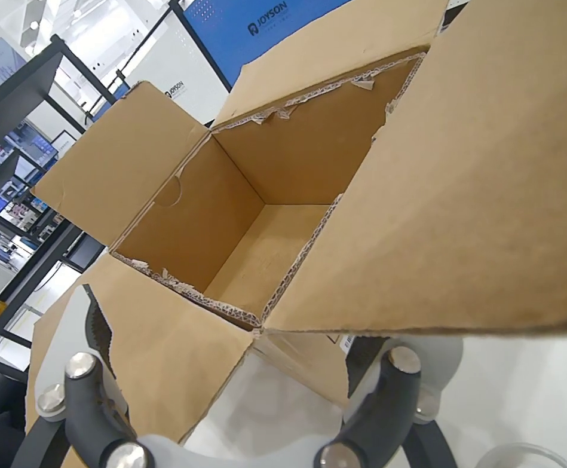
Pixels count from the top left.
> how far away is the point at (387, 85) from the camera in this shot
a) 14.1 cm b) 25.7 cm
b) 25.7 cm
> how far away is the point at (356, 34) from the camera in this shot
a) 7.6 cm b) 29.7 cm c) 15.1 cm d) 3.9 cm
b) 29.7 cm
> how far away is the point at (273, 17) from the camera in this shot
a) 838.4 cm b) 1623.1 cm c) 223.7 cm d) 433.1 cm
c) 223.7 cm
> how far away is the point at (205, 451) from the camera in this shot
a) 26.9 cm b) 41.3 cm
a) 26.9 cm
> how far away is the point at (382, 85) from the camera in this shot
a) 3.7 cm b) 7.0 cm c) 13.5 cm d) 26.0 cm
d) 26.0 cm
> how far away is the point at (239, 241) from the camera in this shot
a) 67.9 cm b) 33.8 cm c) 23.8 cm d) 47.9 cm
d) 47.9 cm
